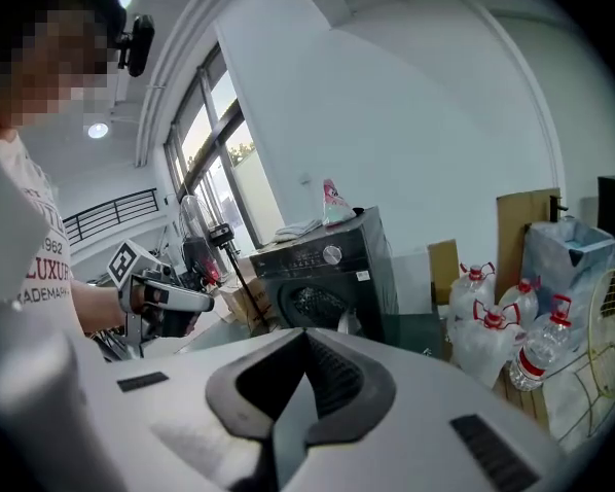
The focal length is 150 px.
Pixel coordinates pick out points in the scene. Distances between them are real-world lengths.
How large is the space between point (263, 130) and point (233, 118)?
3.115 feet

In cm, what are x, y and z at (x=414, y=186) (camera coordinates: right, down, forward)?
(70.6, -39.3, 86.7)

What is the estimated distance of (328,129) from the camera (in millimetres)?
1001

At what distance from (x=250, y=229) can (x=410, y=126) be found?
2.273 metres

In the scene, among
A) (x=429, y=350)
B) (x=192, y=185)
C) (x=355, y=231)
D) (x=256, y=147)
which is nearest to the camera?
(x=355, y=231)

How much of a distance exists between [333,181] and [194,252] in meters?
2.954

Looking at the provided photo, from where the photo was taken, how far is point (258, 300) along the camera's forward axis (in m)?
1.732

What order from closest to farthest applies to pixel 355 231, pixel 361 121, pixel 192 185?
pixel 355 231
pixel 361 121
pixel 192 185

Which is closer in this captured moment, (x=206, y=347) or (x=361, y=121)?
(x=361, y=121)

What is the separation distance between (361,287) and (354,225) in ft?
0.674

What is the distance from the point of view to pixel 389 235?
42.12 inches

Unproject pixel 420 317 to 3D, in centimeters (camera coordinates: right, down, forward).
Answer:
(77.9, 49.3, 87.4)

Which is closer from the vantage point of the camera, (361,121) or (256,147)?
(361,121)

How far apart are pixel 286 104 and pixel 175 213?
385.5 cm

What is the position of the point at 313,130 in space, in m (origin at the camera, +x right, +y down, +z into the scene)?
(0.043, -0.910, 1.058)

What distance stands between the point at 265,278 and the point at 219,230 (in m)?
0.684

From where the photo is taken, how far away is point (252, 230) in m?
2.328

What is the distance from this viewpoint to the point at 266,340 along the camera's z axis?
8.8 centimetres

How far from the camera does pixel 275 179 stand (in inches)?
55.66

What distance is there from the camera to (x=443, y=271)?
855 mm

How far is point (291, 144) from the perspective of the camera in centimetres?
119.7

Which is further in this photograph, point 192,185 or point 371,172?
point 192,185

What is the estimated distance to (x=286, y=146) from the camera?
1227mm
